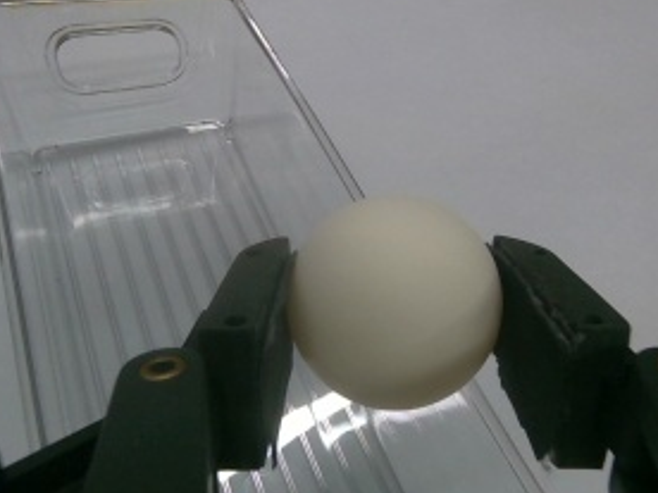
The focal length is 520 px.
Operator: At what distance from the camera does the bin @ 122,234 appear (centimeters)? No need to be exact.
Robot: roughly 23cm
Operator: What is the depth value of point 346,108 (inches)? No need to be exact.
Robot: roughly 12in
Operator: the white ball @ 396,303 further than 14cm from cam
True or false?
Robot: false
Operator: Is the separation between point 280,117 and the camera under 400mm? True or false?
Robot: true
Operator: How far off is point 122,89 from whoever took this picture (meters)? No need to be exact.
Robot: roughly 0.24m
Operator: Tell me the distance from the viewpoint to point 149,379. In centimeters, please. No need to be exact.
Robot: roughly 6cm
